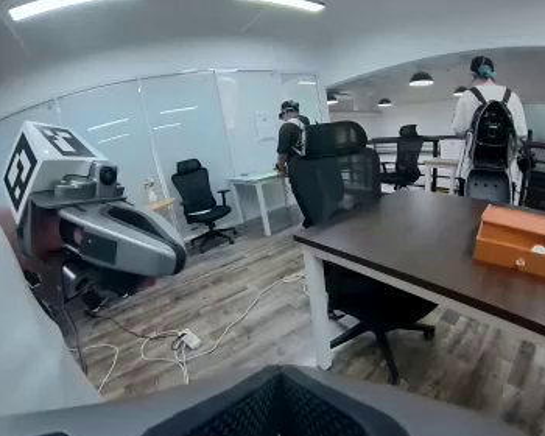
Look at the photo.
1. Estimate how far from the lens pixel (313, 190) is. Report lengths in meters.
Depth: 1.12 meters.
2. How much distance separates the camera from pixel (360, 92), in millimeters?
Maybe 4887 millimeters.
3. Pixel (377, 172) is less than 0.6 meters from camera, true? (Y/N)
N
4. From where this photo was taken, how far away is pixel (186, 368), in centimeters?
About 120 centimeters.
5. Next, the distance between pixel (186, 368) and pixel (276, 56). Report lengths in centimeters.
roughly 470 centimeters
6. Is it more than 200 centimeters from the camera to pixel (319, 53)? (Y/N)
Y
